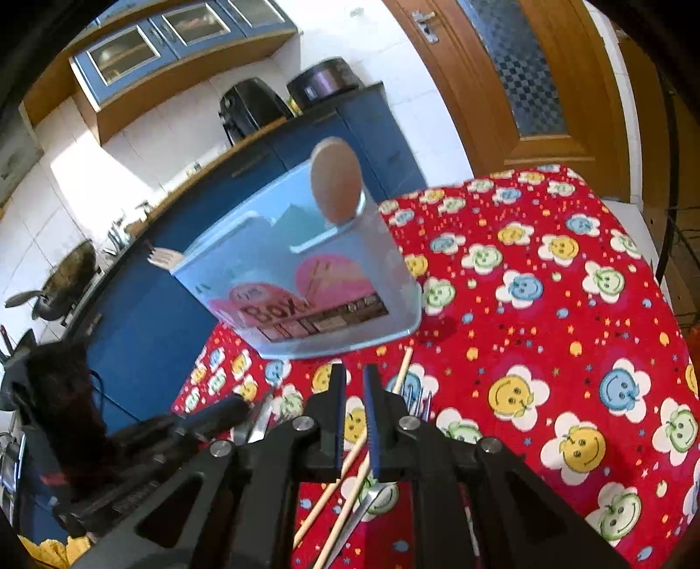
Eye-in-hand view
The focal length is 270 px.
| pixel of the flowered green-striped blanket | flowered green-striped blanket not found |
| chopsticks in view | yes |
